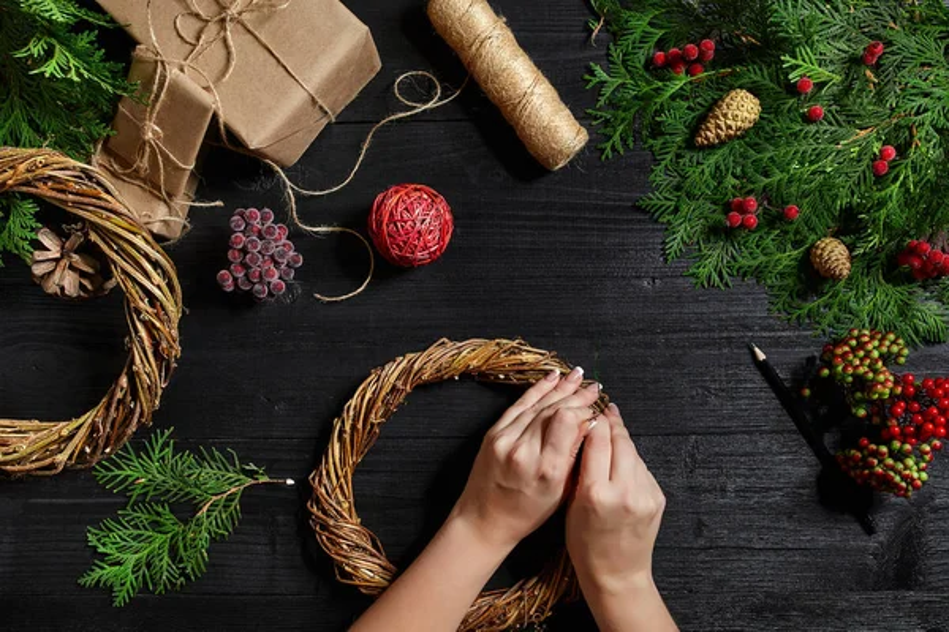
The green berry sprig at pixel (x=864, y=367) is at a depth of 95.7 cm.
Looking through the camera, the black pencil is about 102.0 cm away.
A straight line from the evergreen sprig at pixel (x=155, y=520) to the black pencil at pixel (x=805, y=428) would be 53.8 cm long.
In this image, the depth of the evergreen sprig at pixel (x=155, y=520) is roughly 103.0 cm.
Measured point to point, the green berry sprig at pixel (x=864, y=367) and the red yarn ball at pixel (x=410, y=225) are 36.6 cm apart.
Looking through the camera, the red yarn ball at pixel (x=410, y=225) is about 97.6 cm away.
